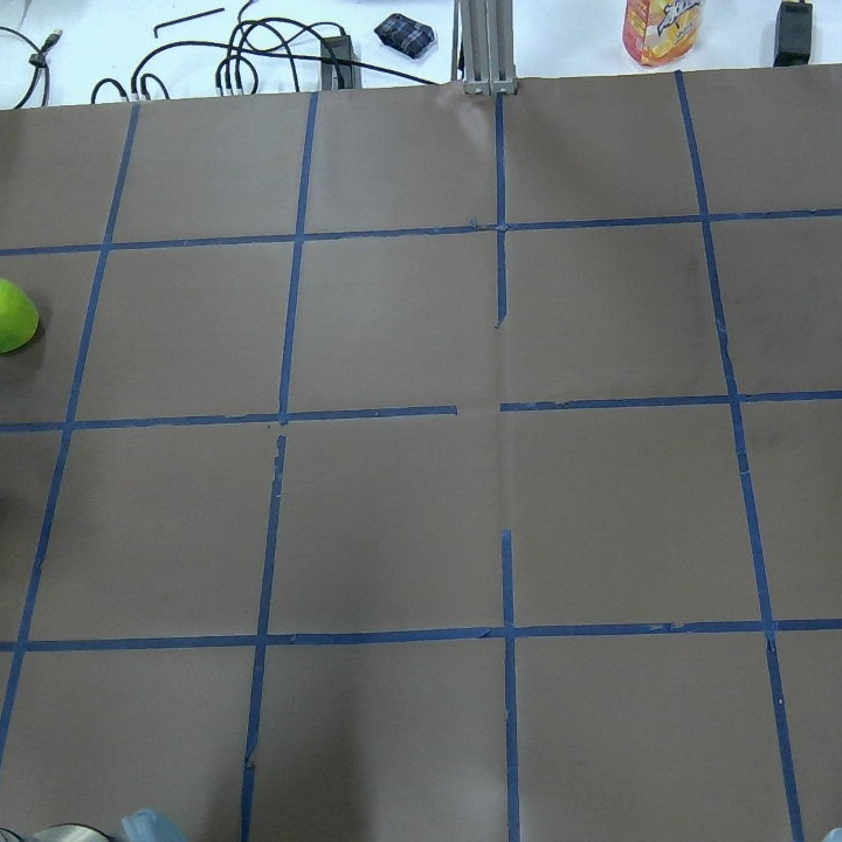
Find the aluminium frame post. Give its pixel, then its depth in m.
(488, 26), 0.975 m
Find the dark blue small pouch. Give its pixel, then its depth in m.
(411, 36), 1.204 m
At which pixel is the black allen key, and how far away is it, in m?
(208, 13), 1.282 m
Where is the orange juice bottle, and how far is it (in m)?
(654, 32), 1.160 m
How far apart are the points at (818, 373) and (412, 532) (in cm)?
46.5
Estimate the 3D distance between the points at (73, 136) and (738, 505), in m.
0.966
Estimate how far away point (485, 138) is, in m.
1.038
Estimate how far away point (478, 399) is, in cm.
89.2
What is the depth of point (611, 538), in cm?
82.1
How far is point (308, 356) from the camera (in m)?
0.925
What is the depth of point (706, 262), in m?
0.945
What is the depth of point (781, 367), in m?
0.885
